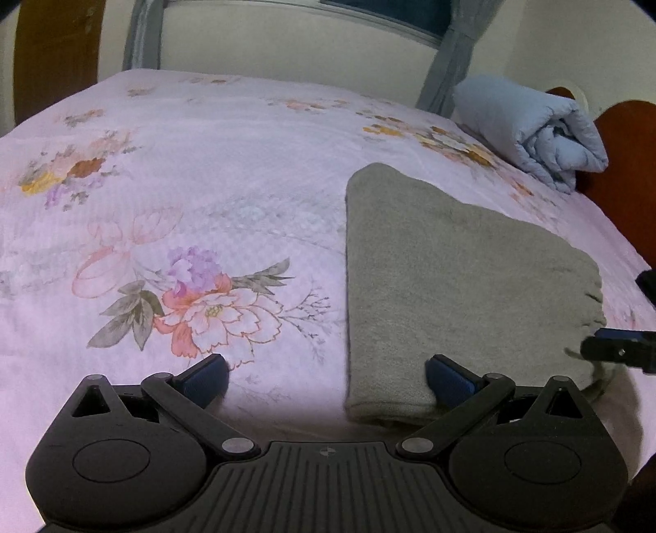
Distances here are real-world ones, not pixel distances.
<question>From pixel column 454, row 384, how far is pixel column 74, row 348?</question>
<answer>approximately 22.0 cm</answer>
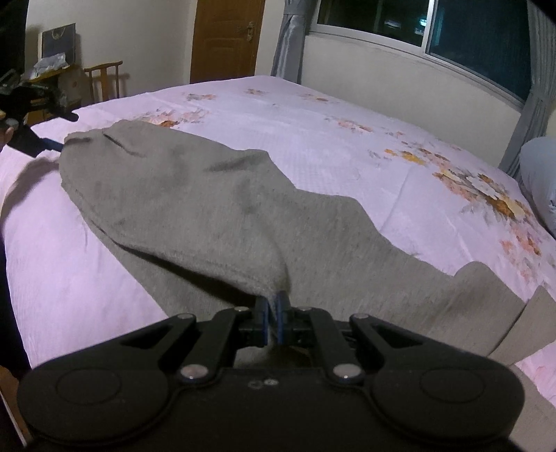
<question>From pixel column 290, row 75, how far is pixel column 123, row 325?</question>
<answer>approximately 185.8 cm</answer>
